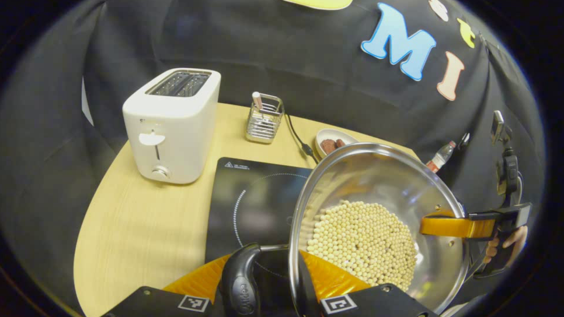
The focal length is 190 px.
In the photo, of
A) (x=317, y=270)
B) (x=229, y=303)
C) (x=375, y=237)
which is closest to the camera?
(x=229, y=303)

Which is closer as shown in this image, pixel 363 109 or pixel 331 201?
pixel 331 201

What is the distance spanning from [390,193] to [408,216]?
59 millimetres

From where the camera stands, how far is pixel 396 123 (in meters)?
0.61

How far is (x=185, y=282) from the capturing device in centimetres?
7.5

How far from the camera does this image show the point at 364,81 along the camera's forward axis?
18.92 inches

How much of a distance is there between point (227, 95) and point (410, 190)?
0.50 meters

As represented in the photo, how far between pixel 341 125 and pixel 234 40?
1.461ft

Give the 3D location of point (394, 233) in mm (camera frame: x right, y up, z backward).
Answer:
(167, -122, -216)

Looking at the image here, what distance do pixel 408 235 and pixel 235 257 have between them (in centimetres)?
26.4

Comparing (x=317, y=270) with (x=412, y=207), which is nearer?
(x=317, y=270)

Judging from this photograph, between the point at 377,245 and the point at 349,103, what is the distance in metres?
0.48

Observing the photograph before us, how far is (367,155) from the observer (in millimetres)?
213

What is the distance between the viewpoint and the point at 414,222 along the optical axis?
0.23 metres

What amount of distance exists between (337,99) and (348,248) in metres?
0.48

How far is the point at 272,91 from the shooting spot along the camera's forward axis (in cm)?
48.9

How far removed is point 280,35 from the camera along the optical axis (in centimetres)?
36.0

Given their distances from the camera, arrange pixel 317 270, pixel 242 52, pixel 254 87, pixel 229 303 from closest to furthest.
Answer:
pixel 229 303 → pixel 317 270 → pixel 242 52 → pixel 254 87

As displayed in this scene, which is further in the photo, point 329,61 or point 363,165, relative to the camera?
point 329,61

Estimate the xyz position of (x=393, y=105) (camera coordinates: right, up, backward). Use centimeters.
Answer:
(39.8, 21.4, -55.5)

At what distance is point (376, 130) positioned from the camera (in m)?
0.63

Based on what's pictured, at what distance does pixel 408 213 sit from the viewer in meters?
0.24

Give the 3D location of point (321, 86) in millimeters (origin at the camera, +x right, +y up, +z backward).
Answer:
(115, 234, -490)
